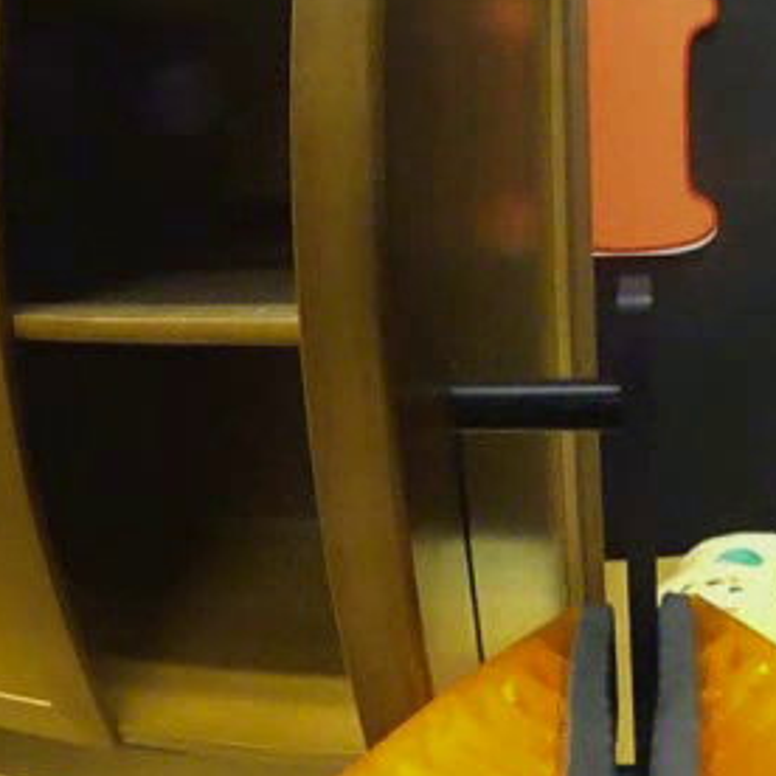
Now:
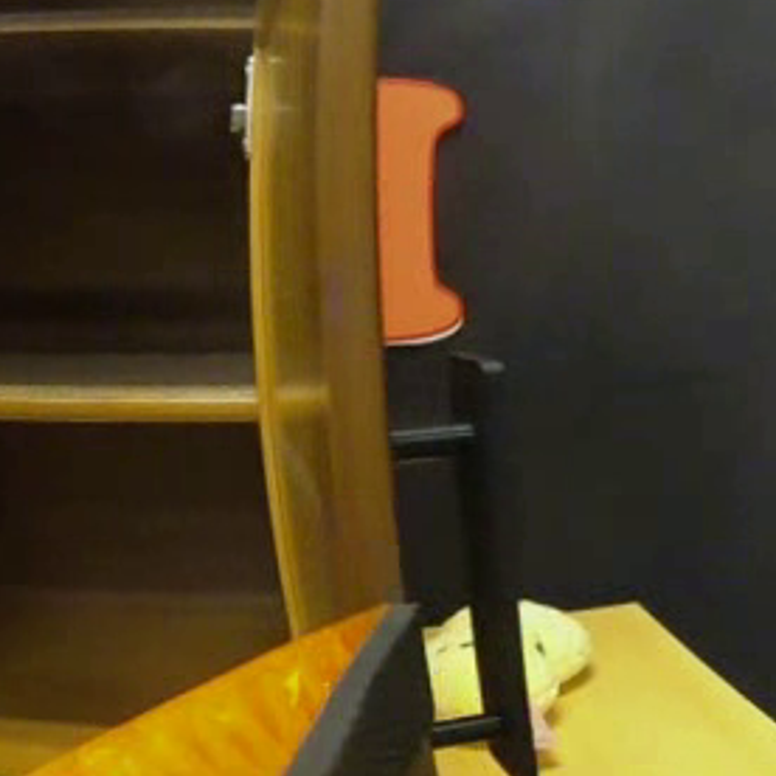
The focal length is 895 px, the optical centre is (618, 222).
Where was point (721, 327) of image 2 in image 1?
out of view
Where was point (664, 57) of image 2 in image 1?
out of view
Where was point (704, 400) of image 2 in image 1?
out of view
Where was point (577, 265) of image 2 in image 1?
out of view
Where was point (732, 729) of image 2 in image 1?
out of view
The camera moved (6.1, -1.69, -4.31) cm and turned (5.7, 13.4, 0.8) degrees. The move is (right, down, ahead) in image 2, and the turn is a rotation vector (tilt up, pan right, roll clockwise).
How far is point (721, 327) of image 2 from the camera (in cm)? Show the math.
In image 1: out of view, so can't triangulate
Estimated depth: about 109.3 cm
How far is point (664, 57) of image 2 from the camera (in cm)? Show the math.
In image 1: out of view, so can't triangulate
Estimated depth: about 110.7 cm
